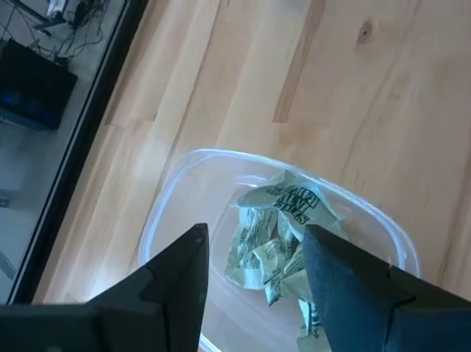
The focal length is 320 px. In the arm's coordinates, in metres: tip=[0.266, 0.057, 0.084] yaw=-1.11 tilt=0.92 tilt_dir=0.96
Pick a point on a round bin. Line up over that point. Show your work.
Round bin: at (250, 329)
Spot straight below the gripper: (329, 271)
Error right in the image ≈ -0.052 m
Error up in the image ≈ -0.030 m
Image right, in the arm's axes = (cos(yaw), sin(yaw)) = (cos(-1.11), sin(-1.11)) = (0.445, -0.896)
Image up, in the arm's axes = (-sin(yaw), cos(yaw)) = (0.896, 0.445)
Move = error right * image right + error up * image up = -0.052 * (0.445, -0.896) + (-0.030) * (0.896, 0.445) = (-0.050, 0.033) m
Goal = tip + move = (0.266, 0.057) + (-0.050, 0.033) = (0.216, 0.090) m
Length of the move = sqrt((-0.050)^2 + 0.033^2) = 0.060 m
Lined up already (within 0.02 m)? 0.060 >= 0.02, so no
